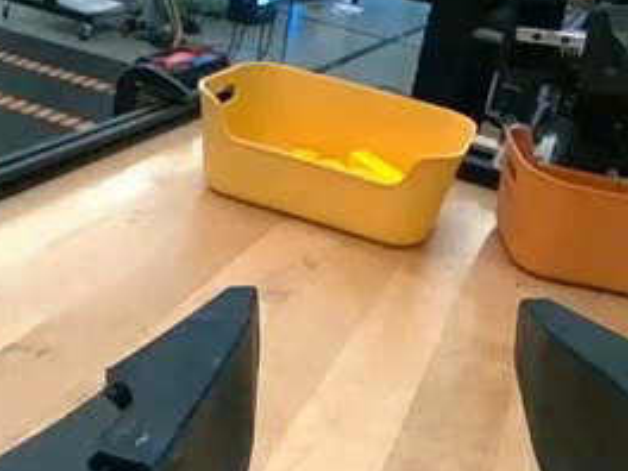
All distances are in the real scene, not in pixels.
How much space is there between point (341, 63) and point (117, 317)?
4034mm

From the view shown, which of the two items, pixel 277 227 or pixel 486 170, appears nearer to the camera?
pixel 277 227

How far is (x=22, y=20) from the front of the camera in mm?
4263

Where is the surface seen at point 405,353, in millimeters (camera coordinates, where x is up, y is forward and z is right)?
(-67, 443, 53)

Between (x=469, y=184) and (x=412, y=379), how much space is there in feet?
1.157

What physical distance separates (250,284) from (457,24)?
35.31 inches

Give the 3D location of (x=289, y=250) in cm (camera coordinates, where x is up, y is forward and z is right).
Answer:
(-1.0, 53.4, -1.7)

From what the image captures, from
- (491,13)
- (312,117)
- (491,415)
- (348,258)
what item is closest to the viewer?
(491,415)

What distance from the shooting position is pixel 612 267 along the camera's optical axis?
1.812ft

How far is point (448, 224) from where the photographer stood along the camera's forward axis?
628mm

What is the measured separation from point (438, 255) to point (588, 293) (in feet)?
0.367

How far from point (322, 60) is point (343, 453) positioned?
4088 mm

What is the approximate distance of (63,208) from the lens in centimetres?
52.6

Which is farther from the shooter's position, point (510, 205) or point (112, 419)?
point (510, 205)

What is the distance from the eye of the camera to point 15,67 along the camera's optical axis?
344.4 centimetres

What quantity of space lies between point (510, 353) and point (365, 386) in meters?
0.109

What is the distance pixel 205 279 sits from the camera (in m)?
0.478

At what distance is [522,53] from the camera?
1.835 feet

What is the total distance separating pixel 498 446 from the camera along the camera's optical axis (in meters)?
0.381

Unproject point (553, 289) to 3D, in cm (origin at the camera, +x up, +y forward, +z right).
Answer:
(-3.8, 55.5, 17.3)

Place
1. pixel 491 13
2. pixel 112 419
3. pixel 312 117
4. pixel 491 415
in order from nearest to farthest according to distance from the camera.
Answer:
pixel 112 419 < pixel 491 415 < pixel 312 117 < pixel 491 13

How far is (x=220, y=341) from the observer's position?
9.1 centimetres

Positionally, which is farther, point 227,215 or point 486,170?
point 486,170
